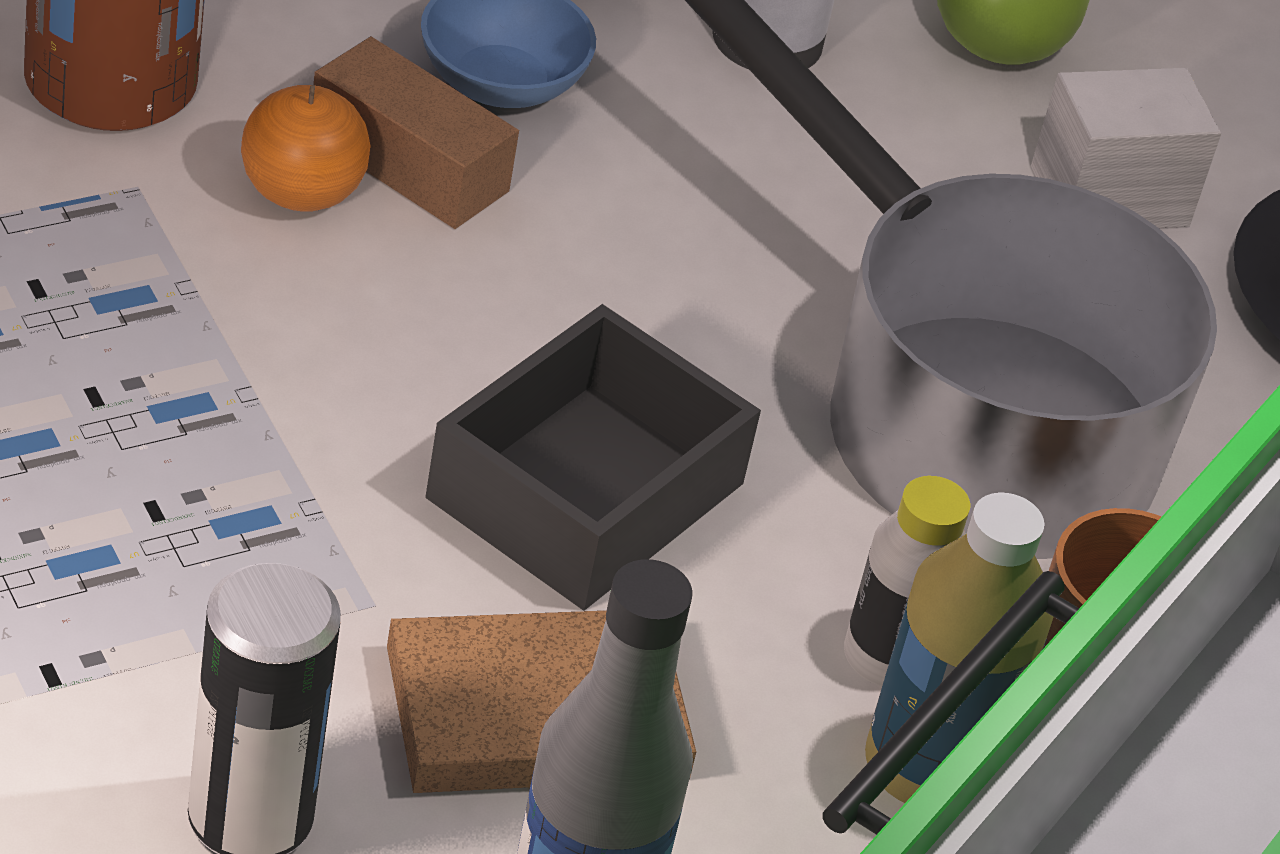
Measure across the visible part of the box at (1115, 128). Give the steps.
Actual size ≈ 8.9 cm
Edges: (1048, 106), (1211, 160)
Size in the image = √((1211 - 1048)² + (160 - 106)²) = 172 px
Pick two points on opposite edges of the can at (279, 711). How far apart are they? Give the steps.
Actual size ≈ 5.2 cm
Edges: (198, 703), (327, 716)
Size in the image = √((327 - 198)² + (716 - 703)²) = 130 px
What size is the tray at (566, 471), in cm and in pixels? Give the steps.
Actual size ≈ 13.1 cm
Edges: (482, 538), (697, 367)
Size in the image = √((697 - 482)² + (538 - 367)²) = 275 px
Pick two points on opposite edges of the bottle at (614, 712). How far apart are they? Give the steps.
Actual size ≈ 4.7 cm
Edges: (562, 702), (684, 726)
Size in the image = √((684 - 562)² + (726 - 702)²) = 124 px
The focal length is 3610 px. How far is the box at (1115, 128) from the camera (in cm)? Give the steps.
Depth = focal length · actual size / size in the image = 3610 · 8.9 / 172 = 186.8 cm
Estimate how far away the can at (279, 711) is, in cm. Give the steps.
Depth = focal length · actual size / size in the image = 3610 · 5.2 / 130 = 144.4 cm
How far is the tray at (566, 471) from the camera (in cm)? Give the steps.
Depth = focal length · actual size / size in the image = 3610 · 13.1 / 275 = 172.0 cm
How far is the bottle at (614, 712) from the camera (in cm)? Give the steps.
Depth = focal length · actual size / size in the image = 3610 · 4.7 / 124 = 136.8 cm
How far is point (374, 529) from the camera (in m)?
1.651
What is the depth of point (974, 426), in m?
1.645
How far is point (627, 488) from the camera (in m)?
1.690
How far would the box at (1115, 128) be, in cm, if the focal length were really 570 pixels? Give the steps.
Depth = focal length · actual size / size in the image = 570 · 8.9 / 172 = 29.5 cm
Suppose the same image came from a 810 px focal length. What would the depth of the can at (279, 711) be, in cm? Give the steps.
Depth = focal length · actual size / size in the image = 810 · 5.2 / 130 = 32.4 cm
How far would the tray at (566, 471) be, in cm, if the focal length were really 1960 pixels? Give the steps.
Depth = focal length · actual size / size in the image = 1960 · 13.1 / 275 = 93.4 cm
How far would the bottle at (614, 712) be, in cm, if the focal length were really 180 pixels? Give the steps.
Depth = focal length · actual size / size in the image = 180 · 4.7 / 124 = 6.8 cm
